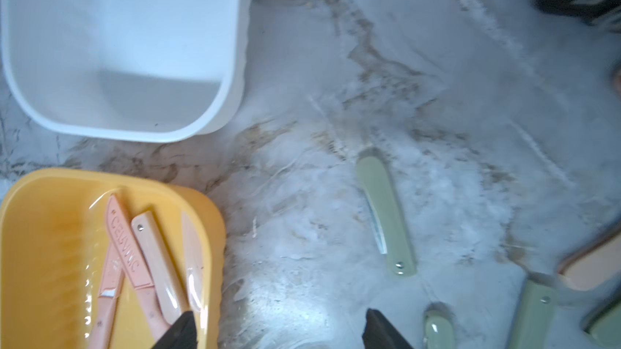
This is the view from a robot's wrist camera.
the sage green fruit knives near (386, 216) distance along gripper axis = 10.6 centimeters
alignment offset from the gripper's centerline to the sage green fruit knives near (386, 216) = right: 8.3 centimeters, then down: 2.3 centimeters
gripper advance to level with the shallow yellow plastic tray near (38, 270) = 9.0 centimeters
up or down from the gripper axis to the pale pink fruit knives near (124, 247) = down
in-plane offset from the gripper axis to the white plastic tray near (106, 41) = left: 16.4 centimeters, then up: 9.6 centimeters
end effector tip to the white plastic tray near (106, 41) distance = 27.1 centimeters
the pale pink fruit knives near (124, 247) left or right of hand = left
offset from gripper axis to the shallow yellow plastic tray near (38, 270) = left: 20.6 centimeters, then down: 6.4 centimeters
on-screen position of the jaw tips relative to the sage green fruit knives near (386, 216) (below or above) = below
